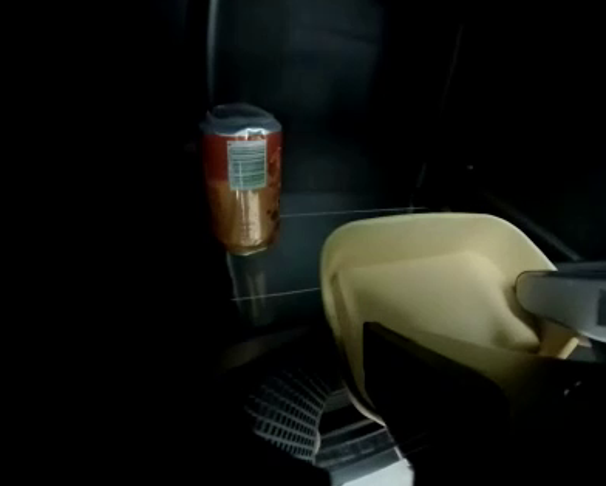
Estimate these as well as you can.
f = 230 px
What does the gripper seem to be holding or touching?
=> A grey finger at the right appears to be touching a beige, rounded, hollow object.
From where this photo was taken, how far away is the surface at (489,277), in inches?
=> 5.5 inches
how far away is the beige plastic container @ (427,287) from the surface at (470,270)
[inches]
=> 1.6 inches
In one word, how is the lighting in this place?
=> Dark
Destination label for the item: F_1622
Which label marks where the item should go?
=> The item should go to F_1622.
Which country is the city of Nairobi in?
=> Kenya
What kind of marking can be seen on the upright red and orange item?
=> It has a pale rectangular label with lines of small print.
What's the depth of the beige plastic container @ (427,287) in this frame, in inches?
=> 5.8 inches
